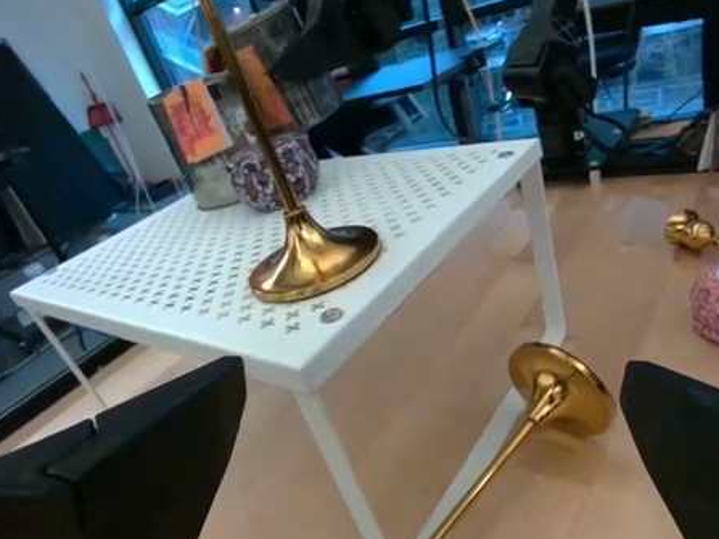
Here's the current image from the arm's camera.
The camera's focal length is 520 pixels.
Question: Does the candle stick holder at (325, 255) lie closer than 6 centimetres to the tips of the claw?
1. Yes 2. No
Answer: 2. No

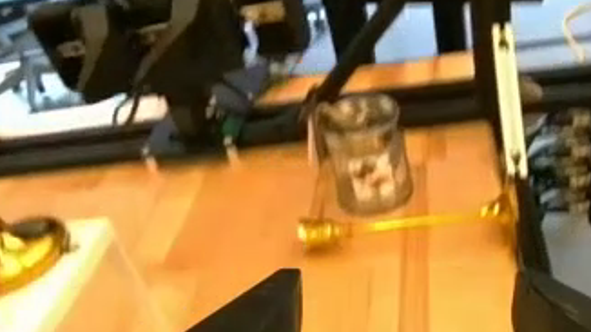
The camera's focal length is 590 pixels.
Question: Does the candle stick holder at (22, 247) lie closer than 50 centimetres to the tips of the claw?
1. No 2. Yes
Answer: 2. Yes

